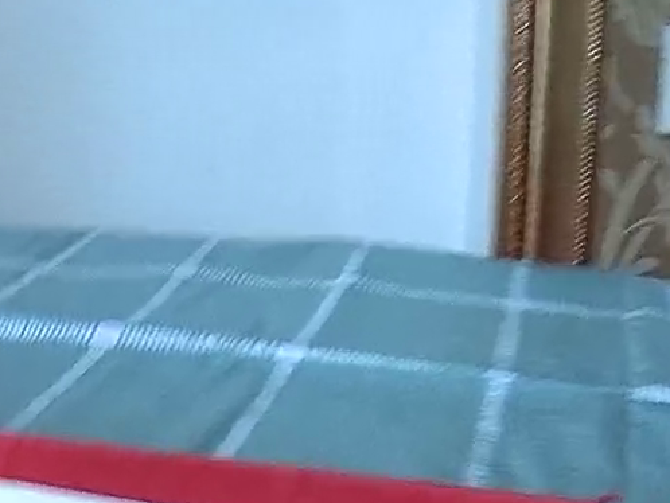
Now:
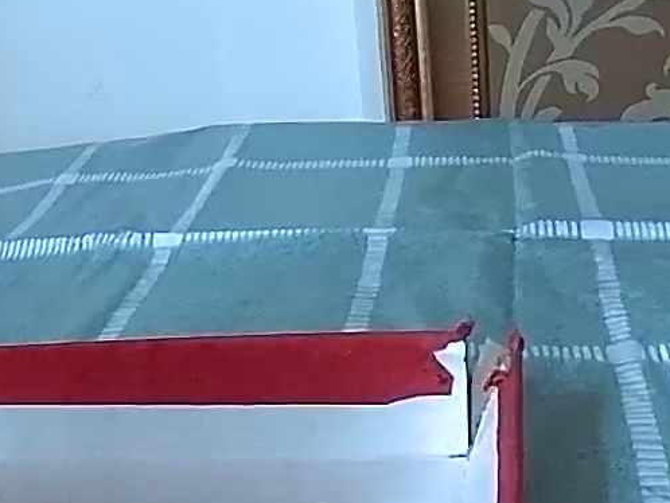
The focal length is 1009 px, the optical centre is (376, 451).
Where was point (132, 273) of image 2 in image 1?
[254, 382]
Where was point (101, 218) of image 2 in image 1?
[222, 317]
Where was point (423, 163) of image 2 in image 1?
[540, 308]
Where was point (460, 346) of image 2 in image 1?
out of view
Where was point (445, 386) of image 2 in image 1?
out of view
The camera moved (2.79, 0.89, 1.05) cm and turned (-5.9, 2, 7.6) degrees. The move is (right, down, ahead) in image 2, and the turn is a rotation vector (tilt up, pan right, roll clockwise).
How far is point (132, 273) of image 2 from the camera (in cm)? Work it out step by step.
Match in image 1: (254, 382)
Lens distortion: too large to triangulate
Depth by eye: about 38.9 cm
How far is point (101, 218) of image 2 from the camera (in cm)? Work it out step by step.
Match in image 1: (222, 317)
Lens distortion: too large to triangulate
Depth by eye: about 44.6 cm
